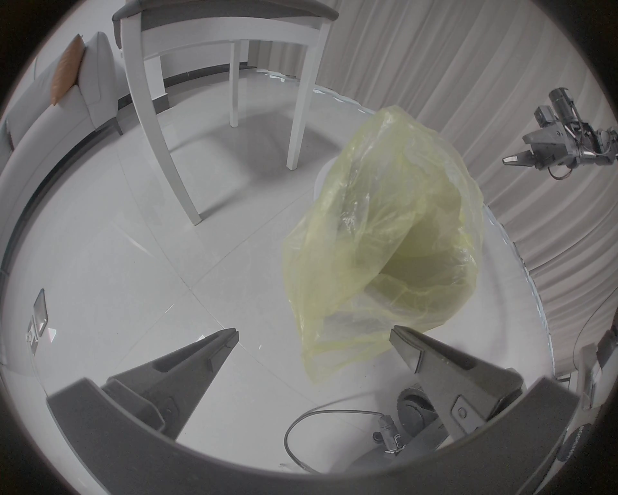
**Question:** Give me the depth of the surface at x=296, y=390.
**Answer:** 264 millimetres

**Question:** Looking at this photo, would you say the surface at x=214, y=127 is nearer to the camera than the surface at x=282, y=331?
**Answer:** no

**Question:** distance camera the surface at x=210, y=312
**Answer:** 293 millimetres

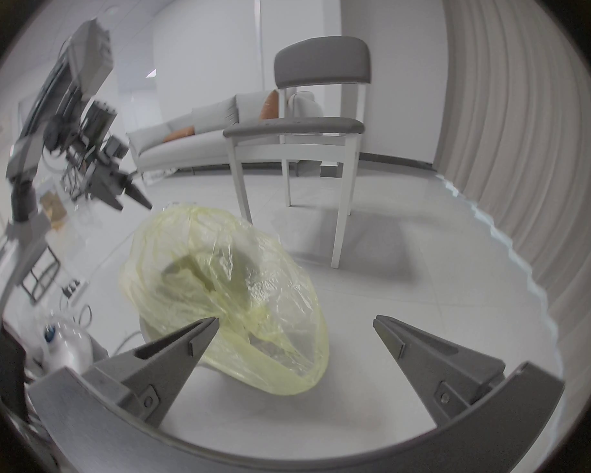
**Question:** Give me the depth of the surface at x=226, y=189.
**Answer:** 1228 millimetres

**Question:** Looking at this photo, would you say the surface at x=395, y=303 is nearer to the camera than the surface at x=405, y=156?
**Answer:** yes

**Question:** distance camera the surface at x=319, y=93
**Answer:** 1414 millimetres

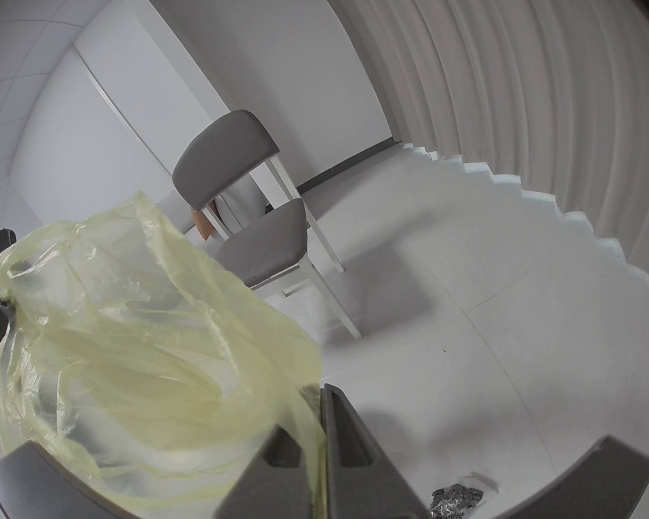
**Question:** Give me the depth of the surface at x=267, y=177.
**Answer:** 1255 millimetres

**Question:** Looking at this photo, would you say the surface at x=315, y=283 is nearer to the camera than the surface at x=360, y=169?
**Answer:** yes

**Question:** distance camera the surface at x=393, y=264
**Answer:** 893 millimetres

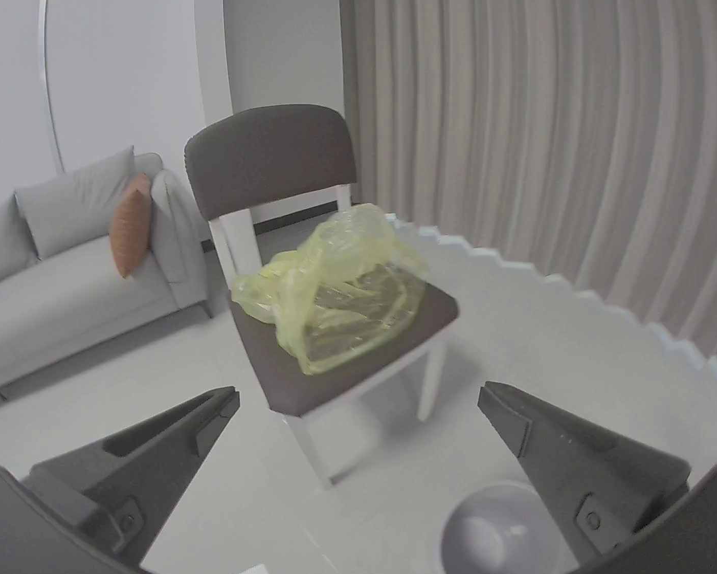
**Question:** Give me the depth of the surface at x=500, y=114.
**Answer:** 1097 millimetres

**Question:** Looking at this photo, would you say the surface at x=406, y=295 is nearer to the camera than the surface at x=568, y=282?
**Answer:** yes

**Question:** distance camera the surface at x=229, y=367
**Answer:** 921 millimetres

